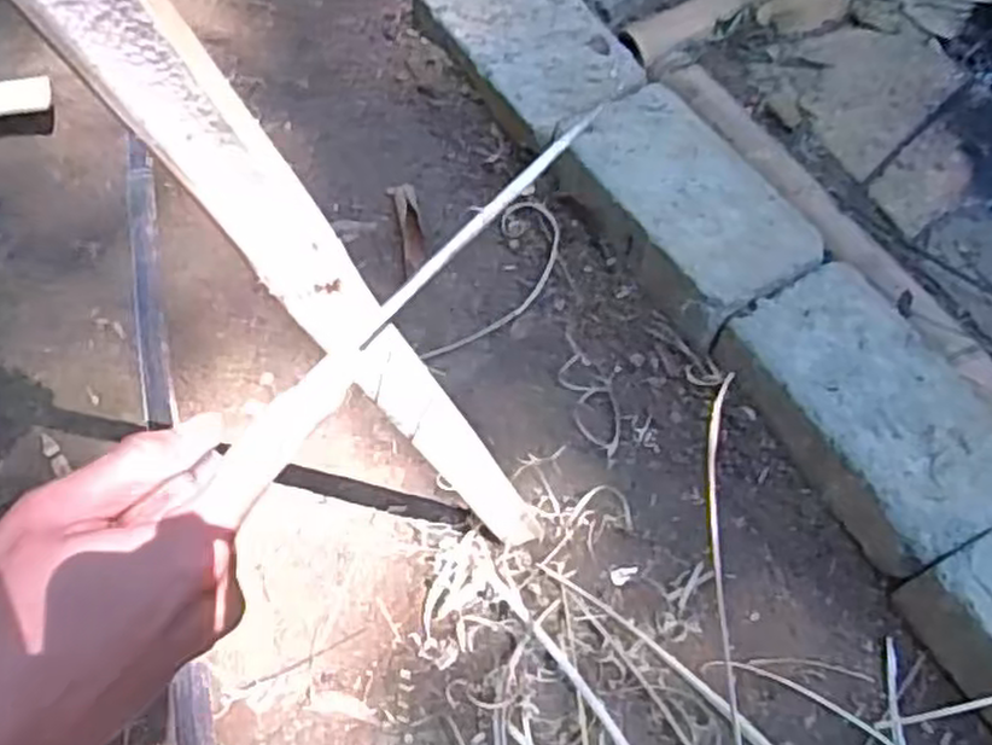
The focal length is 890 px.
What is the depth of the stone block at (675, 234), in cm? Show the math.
Edge pixels: (604, 112), (765, 298)
Real span ≈ 19.1 cm
Span in pixels = √((765 - 604)² + (298 - 112)²) = 246 px
Depth = focal length · real span / span in pixels = 890 · 19.1 / 246 = 69.1 cm
